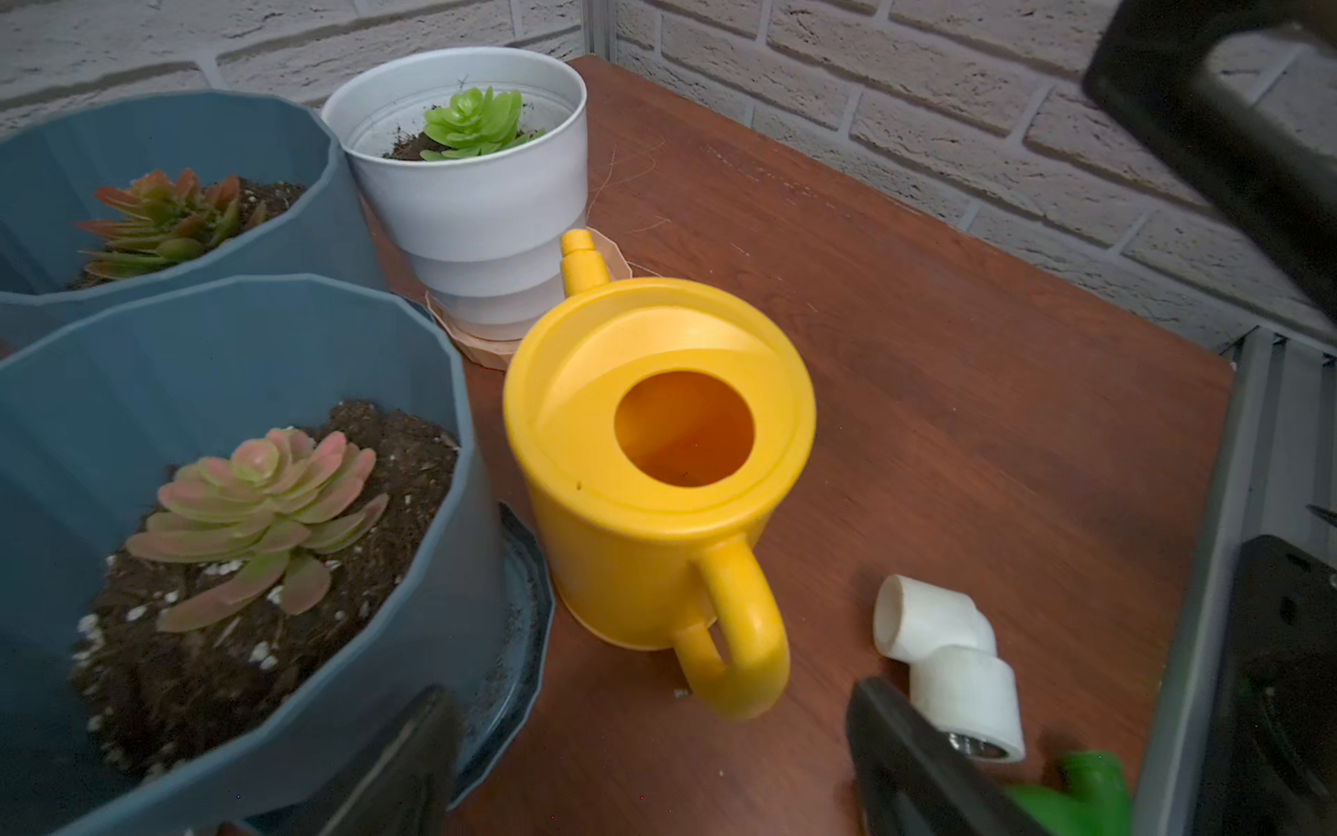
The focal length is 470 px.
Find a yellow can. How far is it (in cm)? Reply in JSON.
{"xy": [638, 378], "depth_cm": 14.6}
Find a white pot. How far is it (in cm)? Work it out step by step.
Position in the image: (475, 216)
Edges: (391, 236), (585, 113)
Size in pixels = √((585 − 391)² + (236 − 113)²) = 230 px
Actual size ≈ 10.7 cm
Depth = focal length × actual size ÷ size in pixels = 470 × 10.7 ÷ 230 = 21.9 cm
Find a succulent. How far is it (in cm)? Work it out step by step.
Position in the image: (257, 506)
Edges: (232, 455), (296, 613)
Size in pixels = √((296 − 232)² + (613 − 455)²) = 170 px
Actual size ≈ 5.2 cm
Depth = focal length × actual size ÷ size in pixels = 470 × 5.2 ÷ 170 = 14.4 cm
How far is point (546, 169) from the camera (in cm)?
22.1
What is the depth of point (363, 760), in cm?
7.2
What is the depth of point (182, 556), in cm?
13.6
